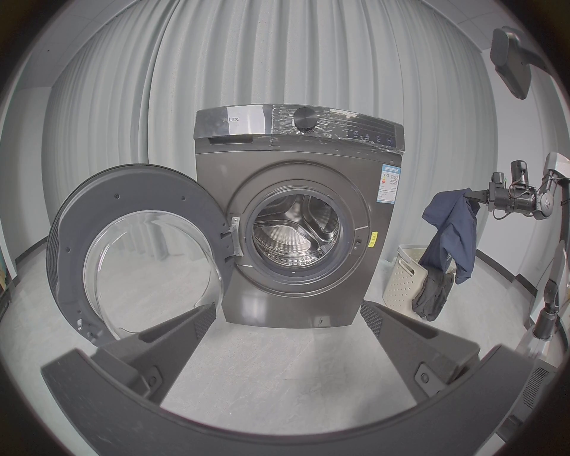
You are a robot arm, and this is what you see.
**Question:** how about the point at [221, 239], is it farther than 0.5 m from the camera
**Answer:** Nope

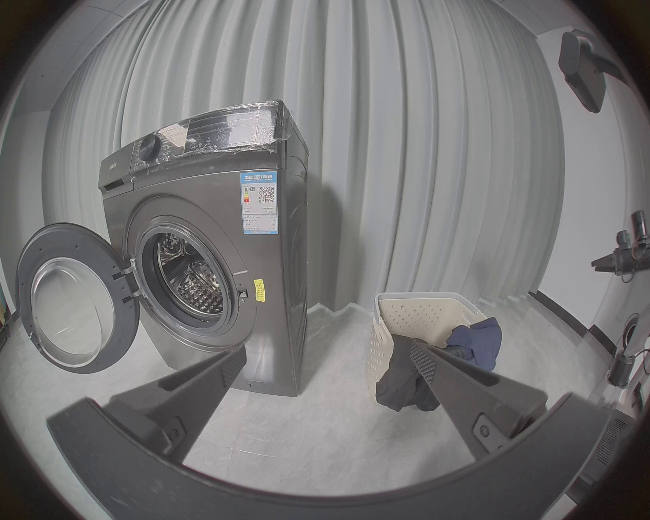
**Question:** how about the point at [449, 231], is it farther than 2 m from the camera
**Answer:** Nope

